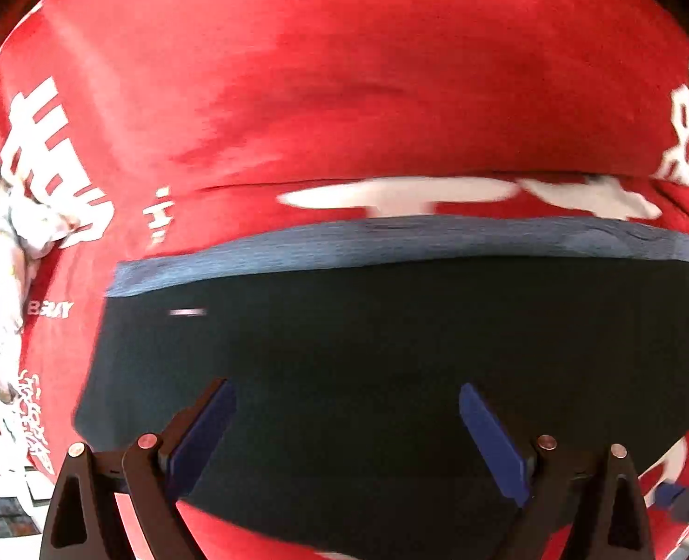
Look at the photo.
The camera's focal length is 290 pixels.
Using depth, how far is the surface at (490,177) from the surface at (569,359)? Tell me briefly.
6.0 inches or so.
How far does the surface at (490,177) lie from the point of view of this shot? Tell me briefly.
About 8.0 inches from the camera.
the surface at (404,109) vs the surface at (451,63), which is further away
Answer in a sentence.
The farther one is the surface at (404,109).
